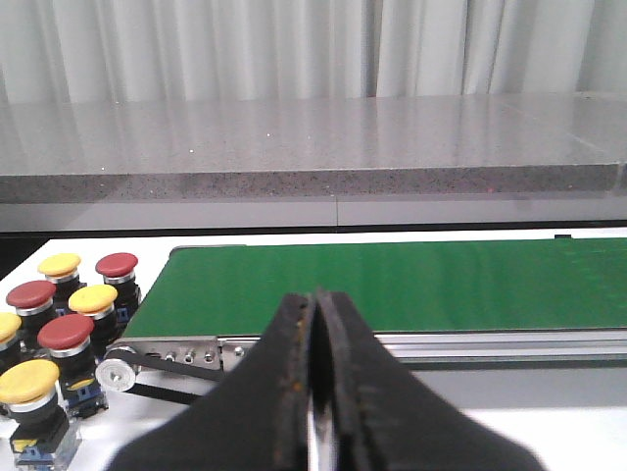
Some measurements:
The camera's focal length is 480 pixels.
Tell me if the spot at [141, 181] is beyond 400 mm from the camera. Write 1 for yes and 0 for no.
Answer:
1
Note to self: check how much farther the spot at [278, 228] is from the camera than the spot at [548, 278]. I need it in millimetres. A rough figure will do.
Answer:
275
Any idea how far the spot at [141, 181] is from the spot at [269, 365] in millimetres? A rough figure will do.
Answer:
629
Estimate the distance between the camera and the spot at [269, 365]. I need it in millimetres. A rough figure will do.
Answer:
82
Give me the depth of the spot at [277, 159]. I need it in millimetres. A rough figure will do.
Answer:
697
